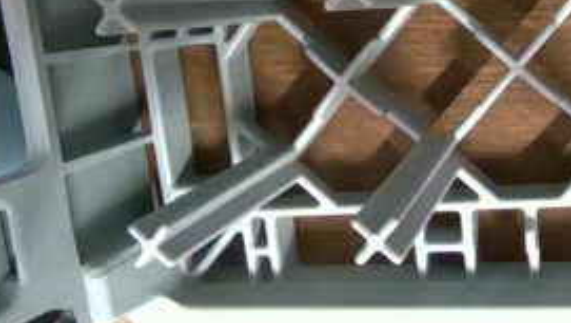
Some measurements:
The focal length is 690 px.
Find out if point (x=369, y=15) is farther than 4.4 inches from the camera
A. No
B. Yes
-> B
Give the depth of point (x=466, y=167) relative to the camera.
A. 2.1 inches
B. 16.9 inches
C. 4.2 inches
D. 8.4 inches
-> D
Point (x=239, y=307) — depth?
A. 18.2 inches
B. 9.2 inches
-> B
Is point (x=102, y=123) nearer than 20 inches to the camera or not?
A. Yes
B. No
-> A
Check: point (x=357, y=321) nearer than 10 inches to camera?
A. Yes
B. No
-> A
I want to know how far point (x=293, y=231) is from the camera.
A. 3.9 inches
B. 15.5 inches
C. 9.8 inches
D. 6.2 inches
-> C
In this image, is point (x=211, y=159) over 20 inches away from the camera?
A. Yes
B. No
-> B
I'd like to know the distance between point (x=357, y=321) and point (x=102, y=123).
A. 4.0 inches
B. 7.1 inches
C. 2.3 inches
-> A
